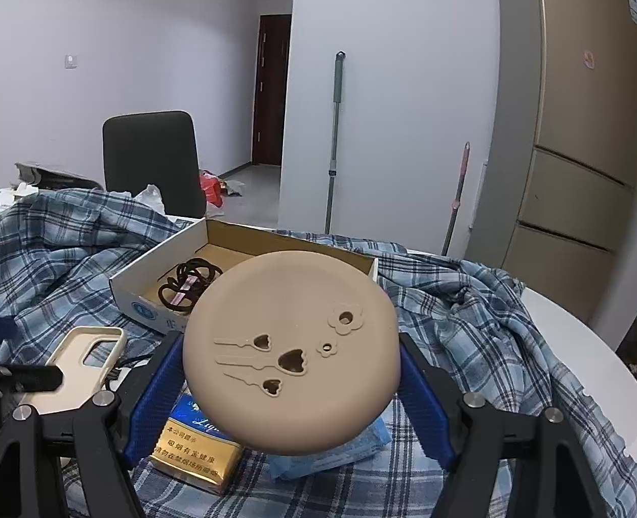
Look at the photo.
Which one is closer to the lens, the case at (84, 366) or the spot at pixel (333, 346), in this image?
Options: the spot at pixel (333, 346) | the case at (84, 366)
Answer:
the spot at pixel (333, 346)
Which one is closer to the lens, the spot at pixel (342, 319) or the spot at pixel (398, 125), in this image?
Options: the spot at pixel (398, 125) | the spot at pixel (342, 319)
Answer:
the spot at pixel (342, 319)
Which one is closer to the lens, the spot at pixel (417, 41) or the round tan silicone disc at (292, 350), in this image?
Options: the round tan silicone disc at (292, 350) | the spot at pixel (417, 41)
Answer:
the round tan silicone disc at (292, 350)
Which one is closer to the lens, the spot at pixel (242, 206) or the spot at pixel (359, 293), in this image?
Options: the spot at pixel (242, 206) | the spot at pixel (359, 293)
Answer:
the spot at pixel (359, 293)
